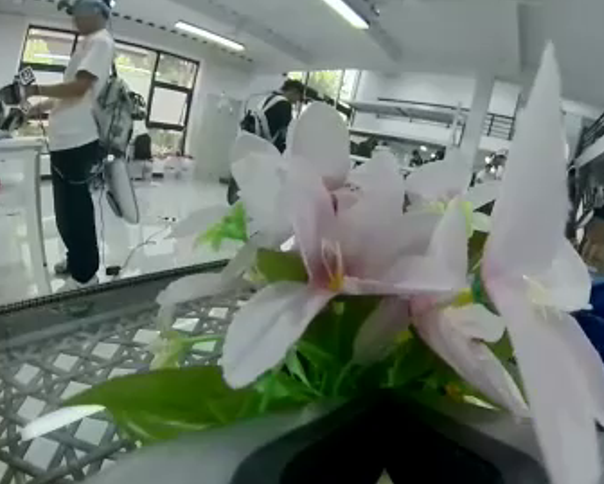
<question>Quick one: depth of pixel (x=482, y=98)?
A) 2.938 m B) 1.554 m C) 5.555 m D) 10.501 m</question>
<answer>A)</answer>
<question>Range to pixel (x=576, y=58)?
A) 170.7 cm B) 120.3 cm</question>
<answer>A)</answer>
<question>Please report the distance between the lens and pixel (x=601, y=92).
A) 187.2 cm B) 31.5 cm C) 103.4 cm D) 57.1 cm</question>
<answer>A)</answer>
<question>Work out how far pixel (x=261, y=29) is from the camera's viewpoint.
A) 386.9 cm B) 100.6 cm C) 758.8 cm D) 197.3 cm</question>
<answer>A)</answer>
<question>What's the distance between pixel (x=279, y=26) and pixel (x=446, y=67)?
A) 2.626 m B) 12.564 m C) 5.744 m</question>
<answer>A)</answer>
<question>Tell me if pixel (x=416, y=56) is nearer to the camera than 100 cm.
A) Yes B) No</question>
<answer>B)</answer>
